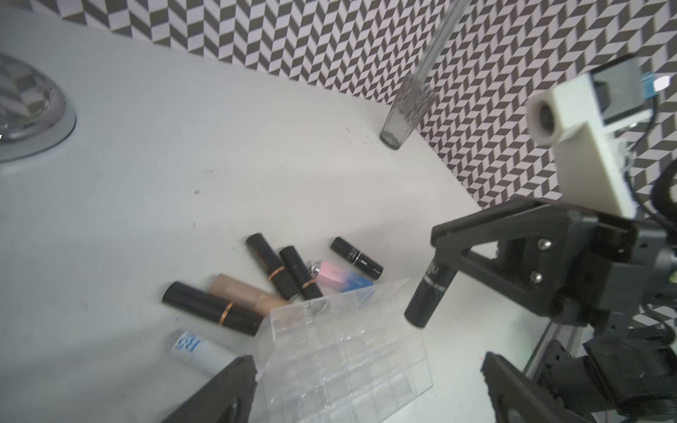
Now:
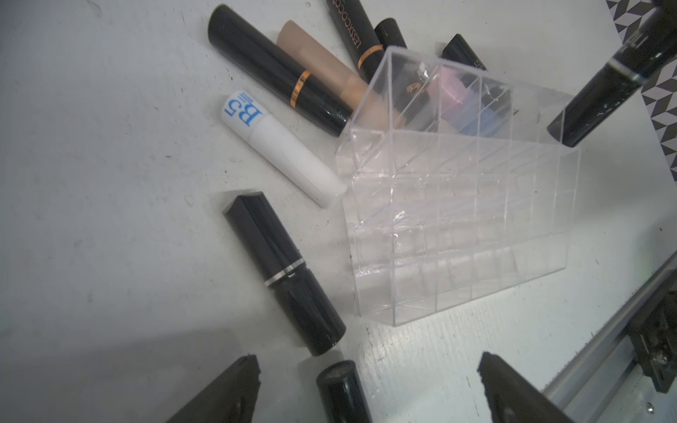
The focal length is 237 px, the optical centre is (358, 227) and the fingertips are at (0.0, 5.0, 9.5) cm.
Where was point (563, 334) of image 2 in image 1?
out of view
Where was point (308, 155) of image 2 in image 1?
[232, 357]
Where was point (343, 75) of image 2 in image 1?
[256, 295]
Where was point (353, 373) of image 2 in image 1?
out of view
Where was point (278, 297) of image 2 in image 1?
out of view
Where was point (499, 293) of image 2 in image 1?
[396, 414]
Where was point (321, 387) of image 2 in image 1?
out of view
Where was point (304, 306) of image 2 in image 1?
out of view
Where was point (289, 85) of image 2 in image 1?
[217, 316]
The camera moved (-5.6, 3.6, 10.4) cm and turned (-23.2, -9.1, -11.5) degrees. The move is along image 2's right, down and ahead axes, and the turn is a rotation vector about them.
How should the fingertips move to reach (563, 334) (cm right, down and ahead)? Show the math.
Match in image 1: out of view, so can't triangulate
Estimated depth: about 21.4 cm
Right of the camera: about 18.4 cm
Down from the camera: about 9.0 cm
Offset = (right, down, depth) - fingertips = (18.4, 9.0, 21.4) - (0.0, 5.0, 9.5) = (18.4, 4.0, 11.9) cm
Would closing now pinch that exact spot? no
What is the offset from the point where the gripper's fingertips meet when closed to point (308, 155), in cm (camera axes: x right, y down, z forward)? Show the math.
Match in image 1: (232, 357)
Lens distortion: small, but non-square pixels can throw off triangulation
Estimated depth: about 13.3 cm
Right of the camera: about -2.8 cm
Down from the camera: about -3.8 cm
Offset = (right, down, depth) - fingertips = (-2.8, -3.8, 13.3) - (0.0, 5.0, 9.5) = (-2.8, -8.8, 3.8) cm
Would closing now pinch that exact spot? no
